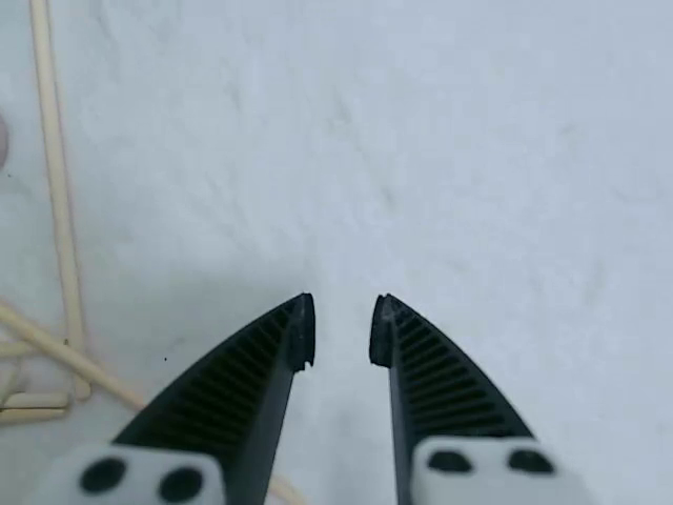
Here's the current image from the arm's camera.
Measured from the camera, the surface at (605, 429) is 16.7 cm away.
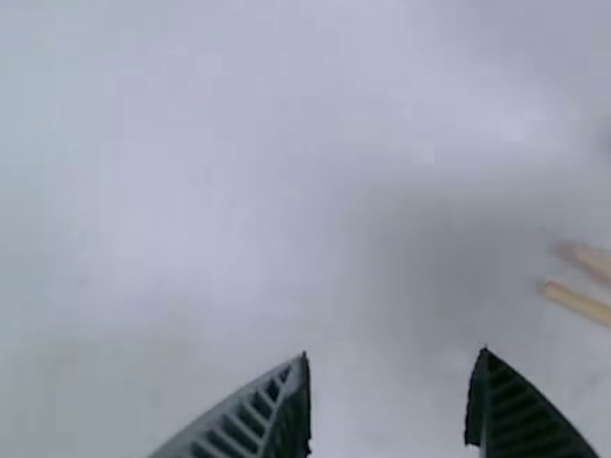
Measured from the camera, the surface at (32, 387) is 19.1 cm away.
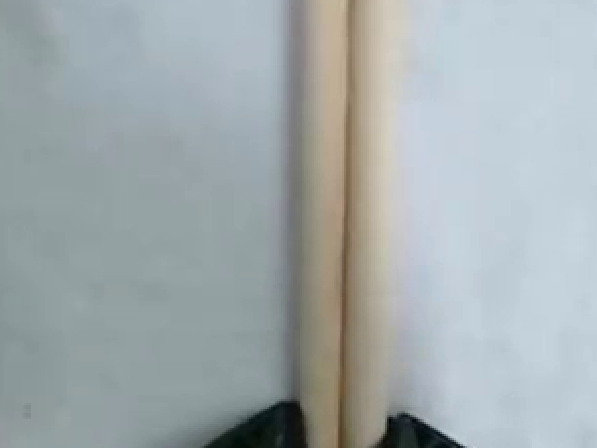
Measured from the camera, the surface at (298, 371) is 12.6 cm away.
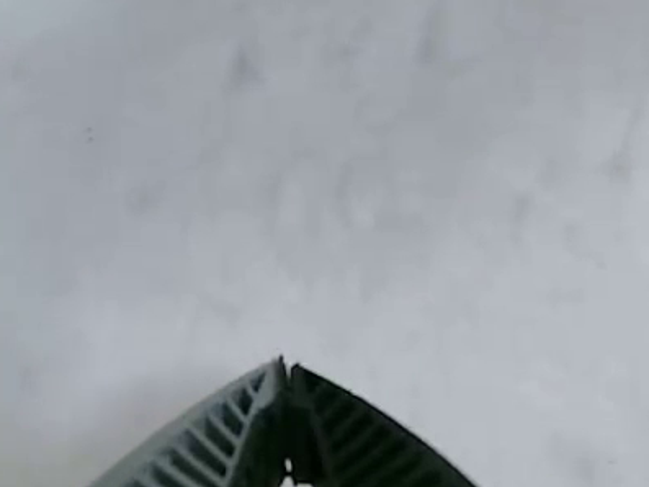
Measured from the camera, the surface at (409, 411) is 14.1 cm away.
